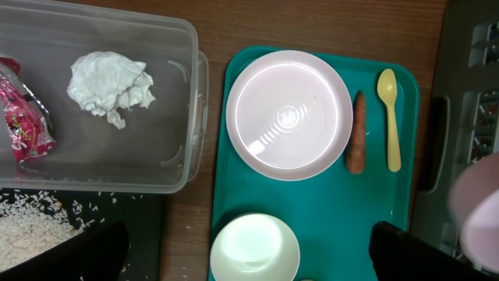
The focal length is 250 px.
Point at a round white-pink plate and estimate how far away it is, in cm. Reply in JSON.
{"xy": [290, 114], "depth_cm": 37.8}
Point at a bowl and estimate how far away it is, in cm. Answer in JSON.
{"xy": [255, 248], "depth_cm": 37.4}
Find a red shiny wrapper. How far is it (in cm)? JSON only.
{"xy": [32, 140], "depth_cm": 31.2}
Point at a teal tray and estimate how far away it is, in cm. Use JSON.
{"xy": [331, 205], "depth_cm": 39.5}
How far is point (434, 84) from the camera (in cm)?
41.2
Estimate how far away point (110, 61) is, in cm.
31.1
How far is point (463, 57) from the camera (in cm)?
37.1
